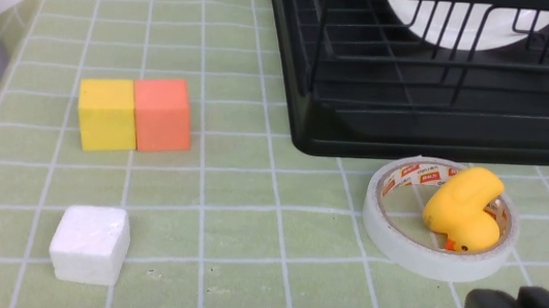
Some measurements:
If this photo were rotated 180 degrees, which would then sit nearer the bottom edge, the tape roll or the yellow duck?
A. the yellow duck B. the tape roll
A.
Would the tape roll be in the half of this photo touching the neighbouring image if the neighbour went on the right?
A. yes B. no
A.
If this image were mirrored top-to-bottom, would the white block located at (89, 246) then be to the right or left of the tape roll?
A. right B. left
B.
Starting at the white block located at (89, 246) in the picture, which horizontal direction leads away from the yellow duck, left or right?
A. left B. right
A.
